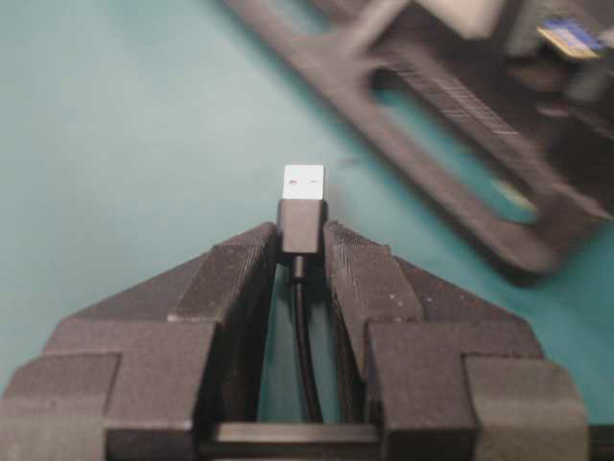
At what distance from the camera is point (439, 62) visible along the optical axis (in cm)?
19.8

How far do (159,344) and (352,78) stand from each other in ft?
0.489

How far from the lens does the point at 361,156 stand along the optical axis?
19.8cm

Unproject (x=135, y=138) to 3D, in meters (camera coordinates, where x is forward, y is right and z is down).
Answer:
(0.199, -0.053, -0.032)

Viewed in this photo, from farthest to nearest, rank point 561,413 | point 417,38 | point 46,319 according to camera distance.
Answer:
point 417,38 → point 46,319 → point 561,413

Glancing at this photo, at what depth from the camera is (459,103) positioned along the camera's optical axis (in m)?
0.199

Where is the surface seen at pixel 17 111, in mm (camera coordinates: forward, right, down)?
(200, -92, -41)

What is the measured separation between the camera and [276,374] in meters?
0.157

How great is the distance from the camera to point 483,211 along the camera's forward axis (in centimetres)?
17.8

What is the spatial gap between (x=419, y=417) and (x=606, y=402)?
11.4cm

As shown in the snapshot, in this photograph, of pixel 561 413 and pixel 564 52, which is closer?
pixel 561 413

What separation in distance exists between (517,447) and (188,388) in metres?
0.038

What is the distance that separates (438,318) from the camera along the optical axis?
9.1 cm

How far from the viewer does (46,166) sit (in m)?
0.188

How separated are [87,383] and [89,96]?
0.155m

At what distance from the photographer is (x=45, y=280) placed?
0.166 metres

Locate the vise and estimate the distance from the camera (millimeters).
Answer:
(460, 126), 201 millimeters

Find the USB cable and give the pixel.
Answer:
(302, 197)

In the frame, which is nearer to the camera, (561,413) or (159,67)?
(561,413)
